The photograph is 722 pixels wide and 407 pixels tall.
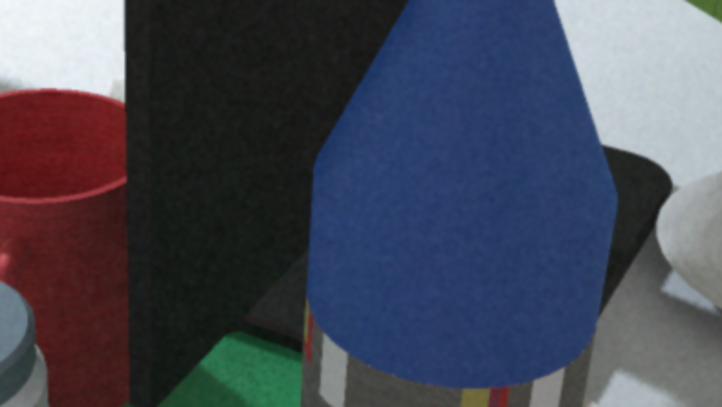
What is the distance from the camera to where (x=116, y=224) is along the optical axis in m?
0.55

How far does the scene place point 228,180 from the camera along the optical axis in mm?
479

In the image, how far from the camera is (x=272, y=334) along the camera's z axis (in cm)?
63.3

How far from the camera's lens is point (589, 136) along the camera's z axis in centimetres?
37.4

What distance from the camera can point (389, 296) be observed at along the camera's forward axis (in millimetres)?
371

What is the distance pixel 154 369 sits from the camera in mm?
468

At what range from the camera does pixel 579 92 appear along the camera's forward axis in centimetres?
37.2
